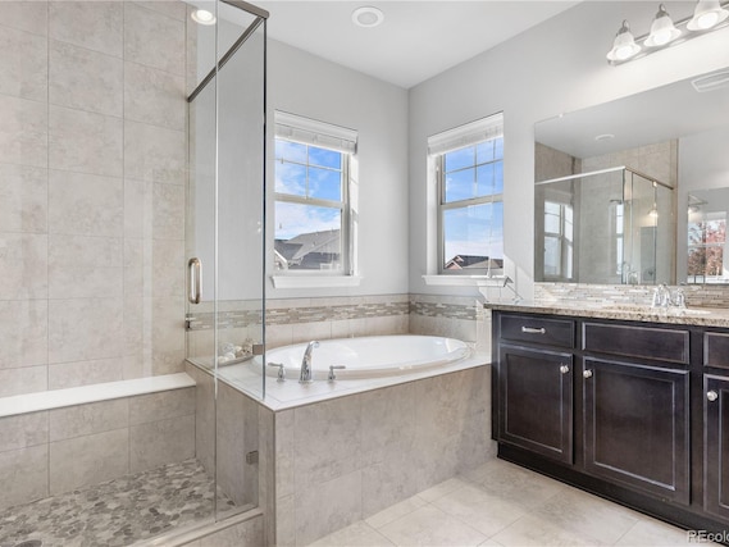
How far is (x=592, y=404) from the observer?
2.01 m

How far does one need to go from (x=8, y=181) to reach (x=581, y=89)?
3.15 metres

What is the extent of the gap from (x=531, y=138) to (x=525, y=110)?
203 millimetres

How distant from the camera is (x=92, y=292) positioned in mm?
2190

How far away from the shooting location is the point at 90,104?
2.17 meters

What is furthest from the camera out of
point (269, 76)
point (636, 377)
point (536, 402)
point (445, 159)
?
point (445, 159)

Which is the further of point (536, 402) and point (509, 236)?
point (509, 236)

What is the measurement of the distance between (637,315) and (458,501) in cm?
120

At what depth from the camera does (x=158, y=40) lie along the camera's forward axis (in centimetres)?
244

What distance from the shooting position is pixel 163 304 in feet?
7.80

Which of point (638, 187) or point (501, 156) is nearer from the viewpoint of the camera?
point (638, 187)

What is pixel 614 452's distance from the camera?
1.93 meters

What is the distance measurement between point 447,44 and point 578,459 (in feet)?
8.97

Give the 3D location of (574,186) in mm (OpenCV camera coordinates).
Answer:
(1290, -536, 2540)

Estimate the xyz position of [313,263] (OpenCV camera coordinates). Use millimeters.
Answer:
(-392, -79, 3129)

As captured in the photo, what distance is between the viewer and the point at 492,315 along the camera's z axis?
97.8 inches

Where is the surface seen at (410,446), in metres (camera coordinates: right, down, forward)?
(0.23, 0.85, 2.02)

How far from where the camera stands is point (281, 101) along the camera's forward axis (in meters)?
2.89

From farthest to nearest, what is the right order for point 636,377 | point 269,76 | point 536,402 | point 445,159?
point 445,159
point 269,76
point 536,402
point 636,377

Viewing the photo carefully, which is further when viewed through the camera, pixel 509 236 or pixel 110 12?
pixel 509 236

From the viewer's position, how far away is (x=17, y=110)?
197 cm

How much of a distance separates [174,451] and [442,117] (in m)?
2.98

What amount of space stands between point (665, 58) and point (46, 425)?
3.58 metres
